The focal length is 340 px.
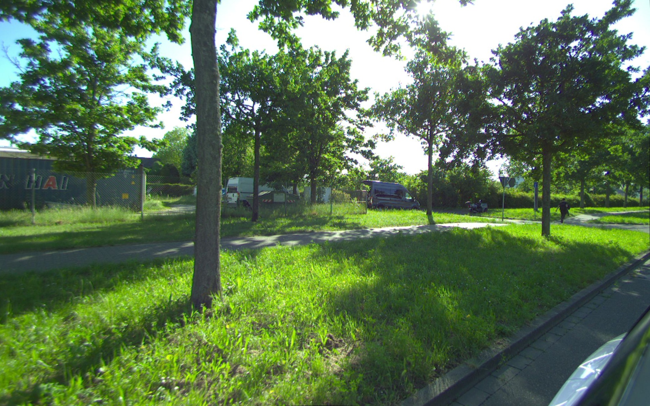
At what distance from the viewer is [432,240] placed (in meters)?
9.60

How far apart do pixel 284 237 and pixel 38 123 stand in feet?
34.5

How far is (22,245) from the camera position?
6.89m

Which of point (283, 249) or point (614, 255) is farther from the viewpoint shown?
point (614, 255)

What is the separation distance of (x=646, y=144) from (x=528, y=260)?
3556 cm

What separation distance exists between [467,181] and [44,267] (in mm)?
41567

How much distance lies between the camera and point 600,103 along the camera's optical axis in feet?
32.3

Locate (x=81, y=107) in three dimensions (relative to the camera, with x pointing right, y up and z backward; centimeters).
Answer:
(-798, 293, -1121)

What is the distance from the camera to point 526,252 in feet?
27.3

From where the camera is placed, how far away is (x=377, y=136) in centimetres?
2157

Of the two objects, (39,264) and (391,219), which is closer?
(39,264)

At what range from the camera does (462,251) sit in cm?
840

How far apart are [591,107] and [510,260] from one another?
20.1 feet

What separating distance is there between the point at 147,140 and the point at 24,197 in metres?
9.40

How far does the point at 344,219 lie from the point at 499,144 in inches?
264

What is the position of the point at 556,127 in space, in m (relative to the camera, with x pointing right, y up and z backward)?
(6.23, 1.81, -8.86)

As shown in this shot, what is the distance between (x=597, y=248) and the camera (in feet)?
29.7

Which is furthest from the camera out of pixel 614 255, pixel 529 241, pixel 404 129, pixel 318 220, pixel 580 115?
pixel 404 129

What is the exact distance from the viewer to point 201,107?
3721mm

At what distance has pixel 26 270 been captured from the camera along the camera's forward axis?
15.7 ft

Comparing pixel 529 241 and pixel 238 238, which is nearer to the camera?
pixel 238 238

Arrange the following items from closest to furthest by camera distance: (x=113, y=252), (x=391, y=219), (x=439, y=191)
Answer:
(x=113, y=252) → (x=391, y=219) → (x=439, y=191)

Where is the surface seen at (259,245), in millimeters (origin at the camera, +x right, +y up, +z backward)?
(-1498, -1076, -8192)
